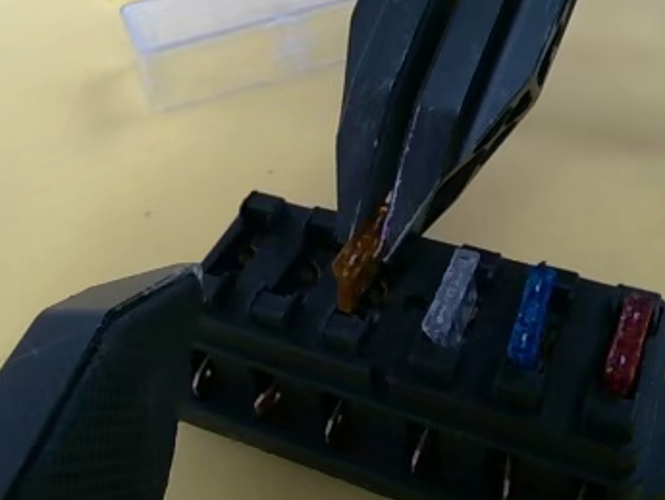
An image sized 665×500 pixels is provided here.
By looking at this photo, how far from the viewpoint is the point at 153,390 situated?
0.085m

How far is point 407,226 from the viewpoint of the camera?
0.141m

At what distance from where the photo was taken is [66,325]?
3.00 inches

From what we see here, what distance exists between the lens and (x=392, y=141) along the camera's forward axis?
139mm

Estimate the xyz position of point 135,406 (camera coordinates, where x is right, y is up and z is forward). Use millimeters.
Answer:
(-20, -16, 80)

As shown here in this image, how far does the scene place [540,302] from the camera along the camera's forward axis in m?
0.135

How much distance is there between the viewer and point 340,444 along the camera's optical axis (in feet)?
0.502

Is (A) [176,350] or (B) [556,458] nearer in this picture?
(A) [176,350]

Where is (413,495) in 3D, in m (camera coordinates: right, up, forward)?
(0.016, -0.047, 0.147)

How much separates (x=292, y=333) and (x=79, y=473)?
80mm

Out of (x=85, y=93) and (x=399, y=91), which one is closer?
(x=399, y=91)

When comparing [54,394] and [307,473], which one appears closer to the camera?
[54,394]

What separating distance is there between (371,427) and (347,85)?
0.218 ft

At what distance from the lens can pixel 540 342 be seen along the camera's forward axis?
13.3cm

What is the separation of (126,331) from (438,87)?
2.96 inches

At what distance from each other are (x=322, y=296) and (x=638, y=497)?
6.9 cm

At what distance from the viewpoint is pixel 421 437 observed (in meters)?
0.143
